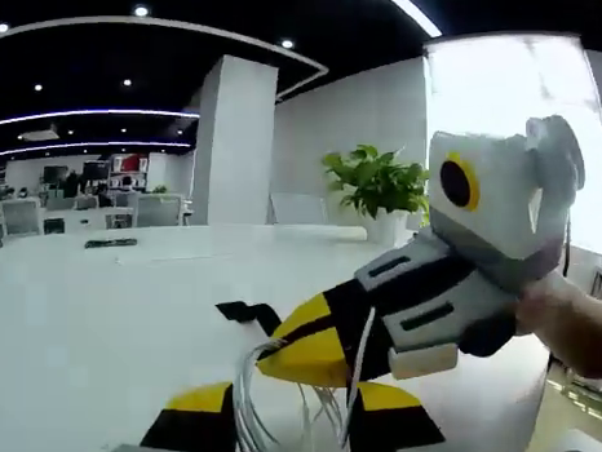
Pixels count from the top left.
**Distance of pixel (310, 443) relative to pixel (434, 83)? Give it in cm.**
About 292.2 cm

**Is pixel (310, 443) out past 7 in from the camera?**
No

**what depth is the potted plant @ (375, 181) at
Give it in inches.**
About 34.2 in

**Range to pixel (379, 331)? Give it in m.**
About 0.115 m

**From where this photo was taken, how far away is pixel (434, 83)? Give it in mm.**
About 2202 mm

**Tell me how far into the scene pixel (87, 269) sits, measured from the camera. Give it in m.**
About 0.370 m

